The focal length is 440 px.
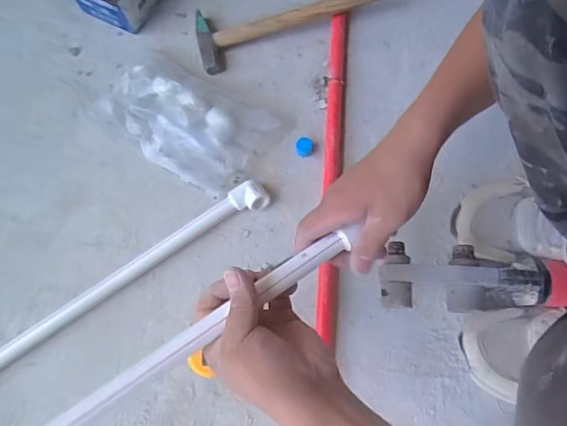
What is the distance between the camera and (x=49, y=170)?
64.6cm

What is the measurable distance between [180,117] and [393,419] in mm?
467

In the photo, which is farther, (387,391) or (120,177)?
(120,177)

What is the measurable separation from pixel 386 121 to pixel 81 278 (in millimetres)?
465

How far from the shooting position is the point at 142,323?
0.583m

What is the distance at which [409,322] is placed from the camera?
1.801 feet

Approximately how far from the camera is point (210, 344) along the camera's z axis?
386mm

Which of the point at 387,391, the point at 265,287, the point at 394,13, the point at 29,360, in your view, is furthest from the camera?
the point at 394,13

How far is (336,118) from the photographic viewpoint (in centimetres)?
60.2

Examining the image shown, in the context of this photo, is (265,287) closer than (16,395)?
Yes

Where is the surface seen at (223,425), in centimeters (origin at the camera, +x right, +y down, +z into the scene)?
(-6.8, 24.8, 54.2)

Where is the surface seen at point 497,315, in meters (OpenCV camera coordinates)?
(0.252, 0.120, 0.504)

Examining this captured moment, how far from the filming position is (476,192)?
22.71 inches

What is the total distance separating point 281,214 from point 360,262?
22.0cm

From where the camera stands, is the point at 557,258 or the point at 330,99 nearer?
the point at 557,258

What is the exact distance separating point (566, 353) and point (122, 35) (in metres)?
0.721

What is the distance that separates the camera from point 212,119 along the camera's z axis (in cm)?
61.6

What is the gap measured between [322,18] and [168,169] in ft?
1.040

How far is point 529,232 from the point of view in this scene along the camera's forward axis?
49.2 cm

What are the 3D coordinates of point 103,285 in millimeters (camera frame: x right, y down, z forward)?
(-222, 89, 578)

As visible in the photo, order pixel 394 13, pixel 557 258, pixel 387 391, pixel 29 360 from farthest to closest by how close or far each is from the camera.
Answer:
1. pixel 394 13
2. pixel 29 360
3. pixel 387 391
4. pixel 557 258

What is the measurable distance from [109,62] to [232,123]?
0.742 feet

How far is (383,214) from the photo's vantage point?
1.203 feet
